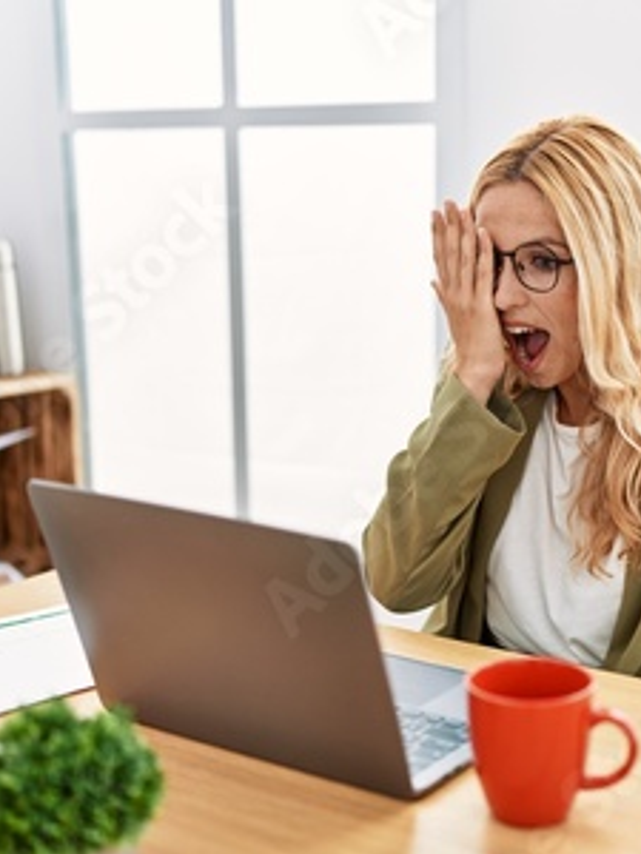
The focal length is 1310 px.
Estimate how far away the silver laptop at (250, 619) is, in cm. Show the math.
Opposite edges: (29, 484), (470, 760)
True size ≈ 39.1 cm
Apparent size = √((470 - 29)² + (760 - 484)²) = 520 px
Depth = focal length · true size / apparent size = 1310 · 39.1 / 520 = 98.5 cm
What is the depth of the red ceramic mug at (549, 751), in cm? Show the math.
Opposite edges: (470, 743), (639, 743)
True size ≈ 11.8 cm
Apparent size = 639 - 470 = 169 px
Depth = focal length · true size / apparent size = 1310 · 11.8 / 169 = 91.5 cm
